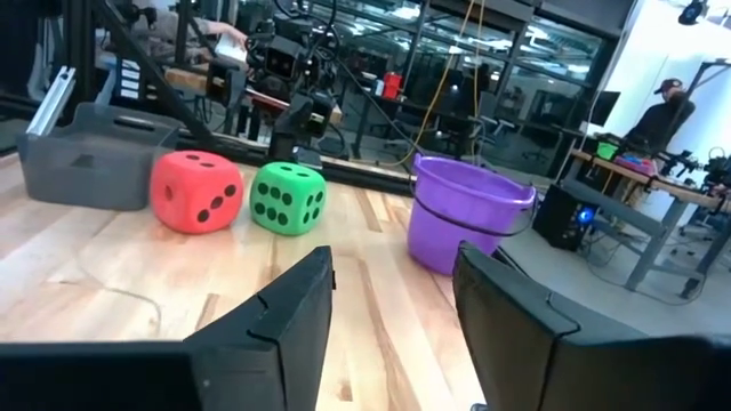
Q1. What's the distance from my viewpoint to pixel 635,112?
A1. 148.5 in

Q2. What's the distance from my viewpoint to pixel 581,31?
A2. 177.5 in

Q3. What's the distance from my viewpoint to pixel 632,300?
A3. 104.3 in

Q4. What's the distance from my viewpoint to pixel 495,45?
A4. 178.1 in

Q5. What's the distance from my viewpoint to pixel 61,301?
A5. 11.9 in

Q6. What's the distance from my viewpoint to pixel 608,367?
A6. 1.9 in

